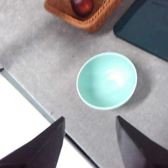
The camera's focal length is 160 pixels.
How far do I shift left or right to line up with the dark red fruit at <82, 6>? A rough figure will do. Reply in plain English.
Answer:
That's 2 cm to the left.
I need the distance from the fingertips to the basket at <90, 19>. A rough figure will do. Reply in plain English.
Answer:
About 30 cm straight-line.
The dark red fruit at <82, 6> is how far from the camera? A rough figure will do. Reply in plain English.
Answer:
About 42 cm from the camera.
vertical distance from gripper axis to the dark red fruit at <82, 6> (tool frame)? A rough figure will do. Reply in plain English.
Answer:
Offset is 11 cm up.
